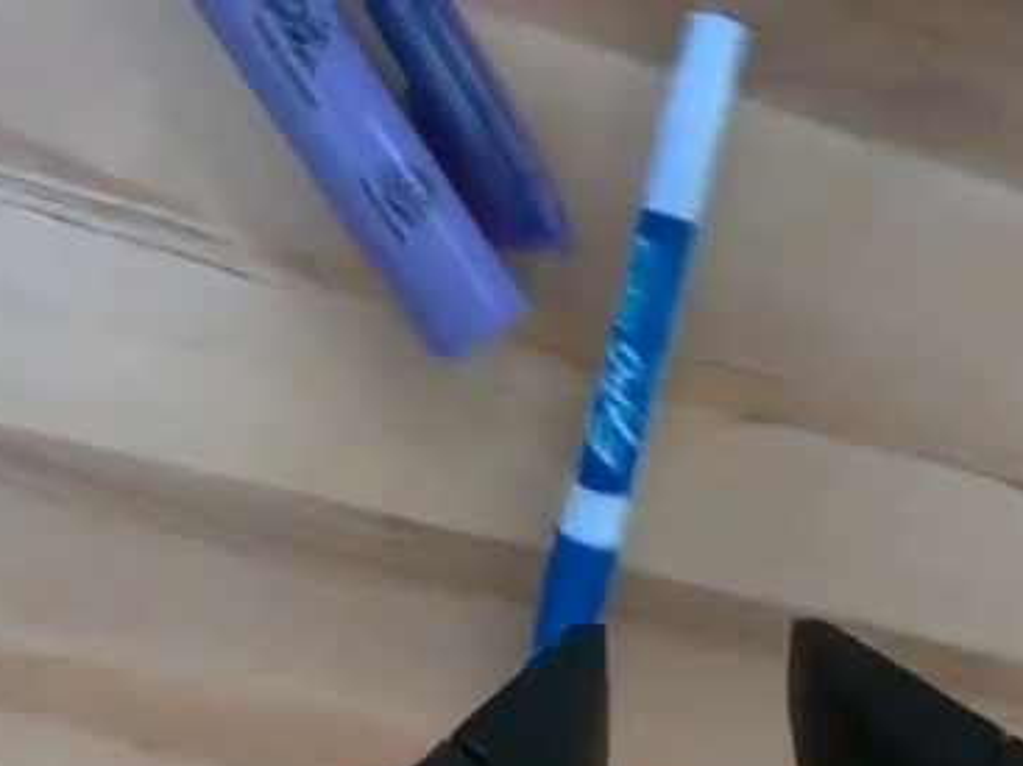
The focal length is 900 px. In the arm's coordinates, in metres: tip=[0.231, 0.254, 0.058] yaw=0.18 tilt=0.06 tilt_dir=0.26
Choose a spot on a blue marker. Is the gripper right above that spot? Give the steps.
Blue marker: pixel (620, 363)
Spot straight below the gripper: (659, 479)
Error right in the image ≈ -0.008 m
Error up in the image ≈ 0.024 m
Image right, in the arm's axes = (cos(yaw), sin(yaw)) = (cos(0.18), sin(0.18)) = (0.984, 0.179)
Image up, in the arm's axes = (-sin(yaw), cos(yaw)) = (-0.179, 0.984)
Move = error right × image right + error up × image up = -0.008 × (0.984, 0.179) + 0.024 × (-0.179, 0.984) = (-0.012, 0.022) m
Target = tip + move = (0.231, 0.254) + (-0.012, 0.022) = (0.219, 0.276) m
Distance to move = √((-0.012)² + 0.022²) = 0.025 m
Lined up (within 0.02 m)? 0.025 ≥ 0.02, so no
